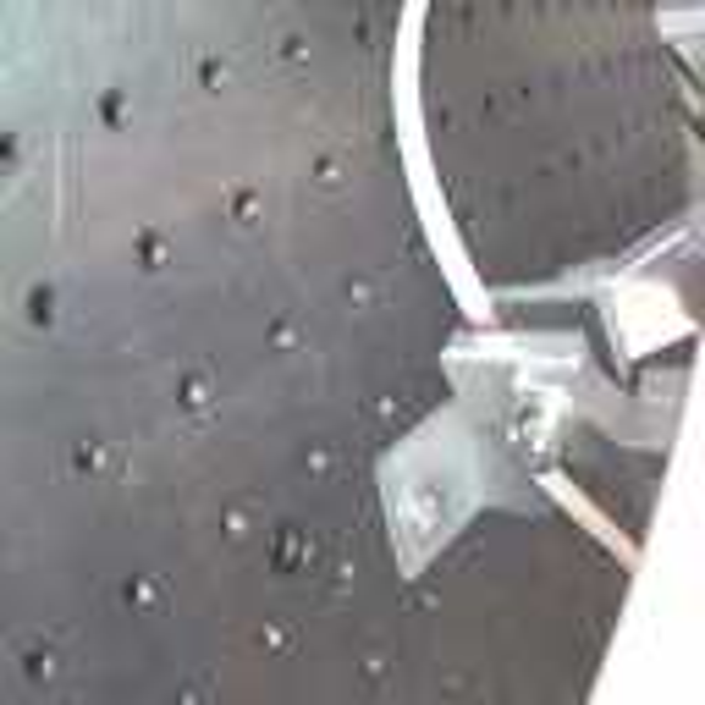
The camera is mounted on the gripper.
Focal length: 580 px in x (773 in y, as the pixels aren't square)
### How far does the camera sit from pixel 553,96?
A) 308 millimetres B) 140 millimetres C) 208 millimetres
C)

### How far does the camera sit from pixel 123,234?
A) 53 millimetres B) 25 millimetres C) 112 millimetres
C)

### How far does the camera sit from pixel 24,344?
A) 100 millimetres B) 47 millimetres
A)

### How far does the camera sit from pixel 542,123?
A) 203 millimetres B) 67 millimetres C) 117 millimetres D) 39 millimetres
A)

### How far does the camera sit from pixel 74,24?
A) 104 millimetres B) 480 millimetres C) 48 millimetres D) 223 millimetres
A)

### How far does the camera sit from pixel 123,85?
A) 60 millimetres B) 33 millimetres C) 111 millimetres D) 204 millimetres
C)

